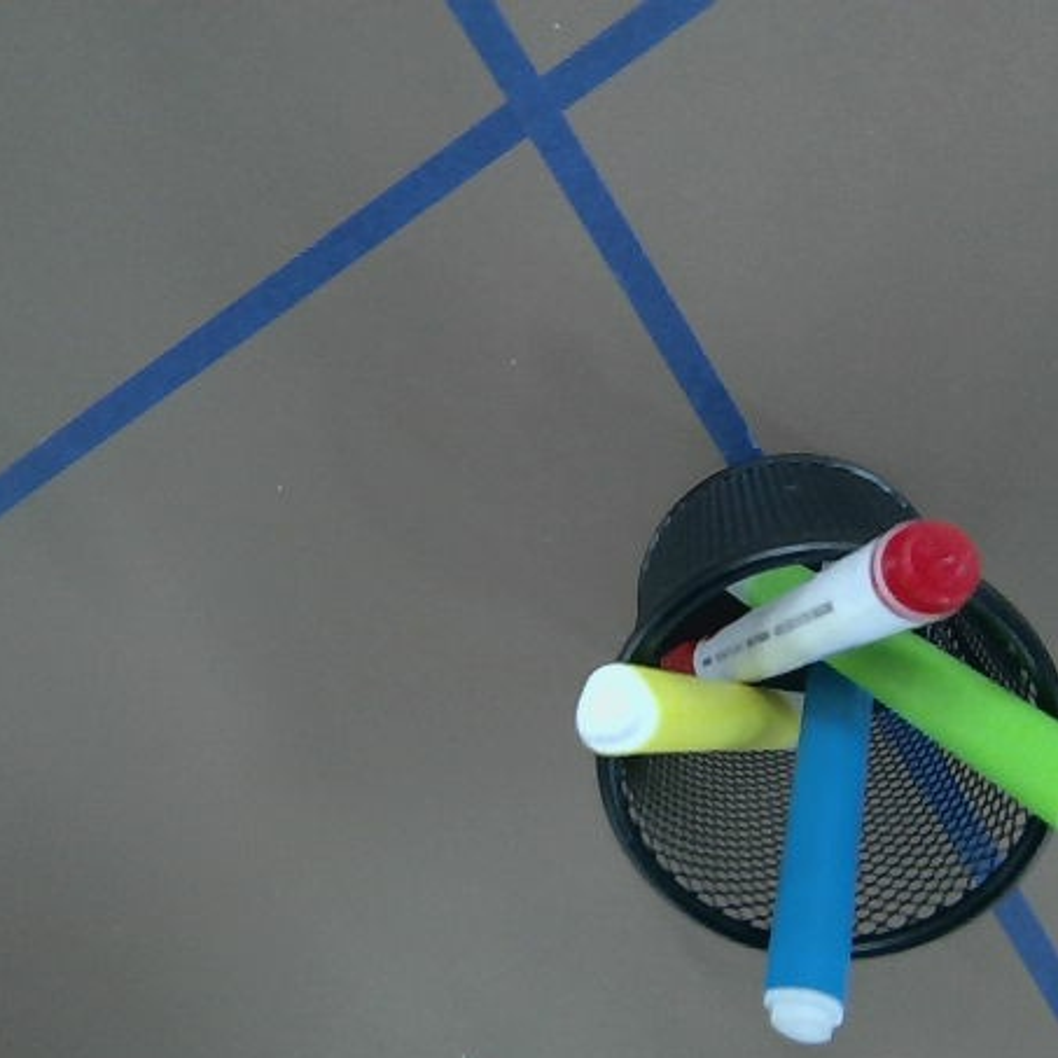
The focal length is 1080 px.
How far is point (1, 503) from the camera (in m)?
0.33
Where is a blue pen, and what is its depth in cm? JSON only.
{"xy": [820, 853], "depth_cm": 21.7}
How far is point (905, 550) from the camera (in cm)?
16.6
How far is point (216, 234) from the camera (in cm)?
29.3
